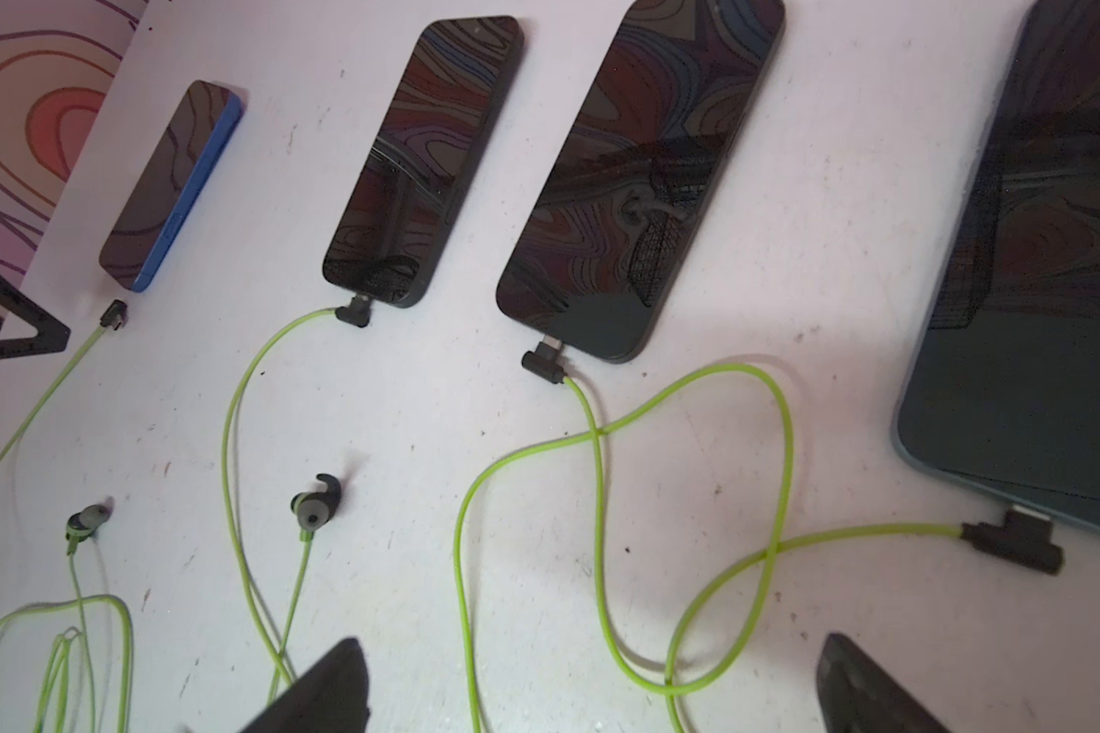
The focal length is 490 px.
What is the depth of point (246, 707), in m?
0.217
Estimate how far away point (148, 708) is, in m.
0.239
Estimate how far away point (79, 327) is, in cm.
36.7
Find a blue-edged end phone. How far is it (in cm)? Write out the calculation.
Position in the image: (205, 118)
Opposite edges: (117, 281), (222, 86)
Apparent size = sqrt((222 - 117)^2 + (281 - 86)^2) = 221 px
Physical size: about 14.8 cm
Depth = focal length * physical size / apparent size = 490 * 14.8 / 221 = 32.8 cm
